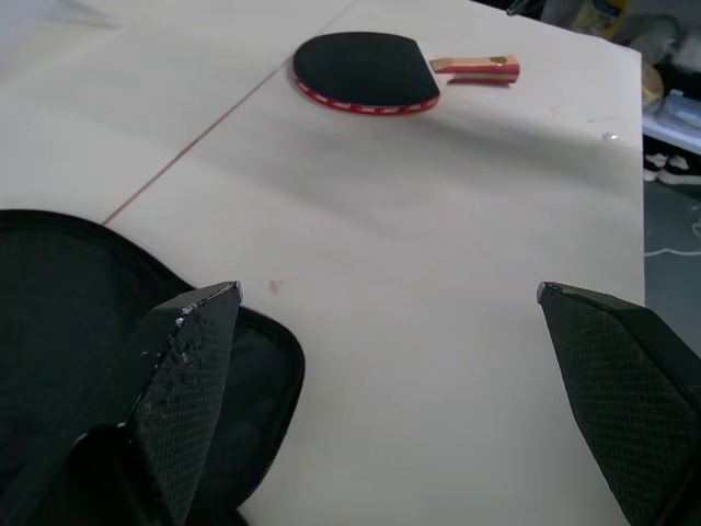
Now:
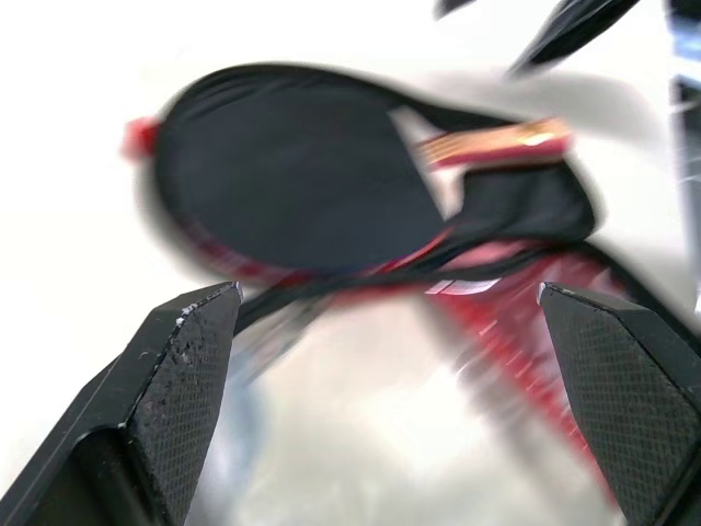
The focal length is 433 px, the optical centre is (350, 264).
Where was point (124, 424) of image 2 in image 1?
on the gripper
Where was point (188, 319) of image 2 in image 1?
on the gripper
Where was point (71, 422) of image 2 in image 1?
on the gripper
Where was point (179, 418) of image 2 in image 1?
on the gripper
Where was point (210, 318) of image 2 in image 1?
on the gripper
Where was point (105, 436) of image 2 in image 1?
on the gripper
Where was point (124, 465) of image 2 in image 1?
on the gripper
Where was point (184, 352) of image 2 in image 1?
on the gripper
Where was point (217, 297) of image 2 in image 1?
on the gripper
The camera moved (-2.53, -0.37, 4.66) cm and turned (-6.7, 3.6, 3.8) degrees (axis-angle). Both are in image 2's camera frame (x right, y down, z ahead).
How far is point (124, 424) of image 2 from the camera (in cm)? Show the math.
In image 1: it moves with the camera, so can't triangulate
Depth by eye ≈ 5.6 cm
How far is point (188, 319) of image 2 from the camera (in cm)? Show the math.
In image 1: it moves with the camera, so can't triangulate
Depth by eye ≈ 7.5 cm
